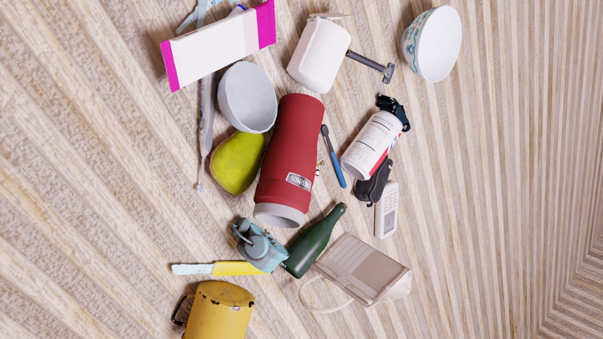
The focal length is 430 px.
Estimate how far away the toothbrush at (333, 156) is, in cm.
83.6
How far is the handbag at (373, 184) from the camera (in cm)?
91.7
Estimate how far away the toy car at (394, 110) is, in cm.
89.4
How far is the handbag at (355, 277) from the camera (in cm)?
84.8
